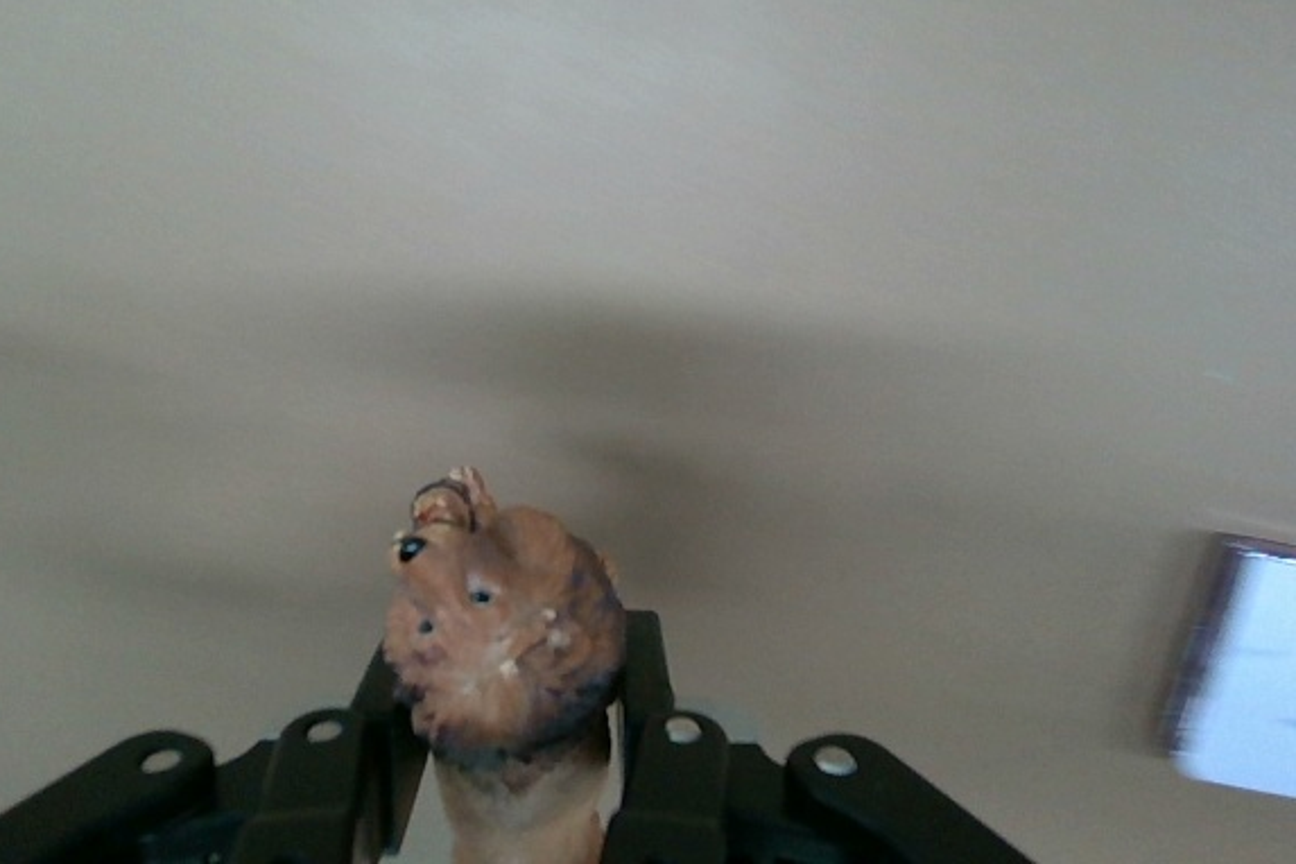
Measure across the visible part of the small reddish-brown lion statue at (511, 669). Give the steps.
Actual span ≈ 3.1 cm
Edges: (385, 656), (615, 681)
Span in pixels = √((615 - 385)² + (681 - 656)²) = 231 px
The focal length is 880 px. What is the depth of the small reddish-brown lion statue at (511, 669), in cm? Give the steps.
Distance from the camera = focal length · actual span / span in pixels = 880 · 3.1 / 231 = 11.8 cm
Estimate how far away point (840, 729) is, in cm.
32.3
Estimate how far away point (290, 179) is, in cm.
29.6
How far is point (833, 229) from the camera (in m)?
0.294
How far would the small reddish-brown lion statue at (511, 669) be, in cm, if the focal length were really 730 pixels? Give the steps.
Distance from the camera = focal length · actual span / span in pixels = 730 · 3.1 / 231 = 9.8 cm
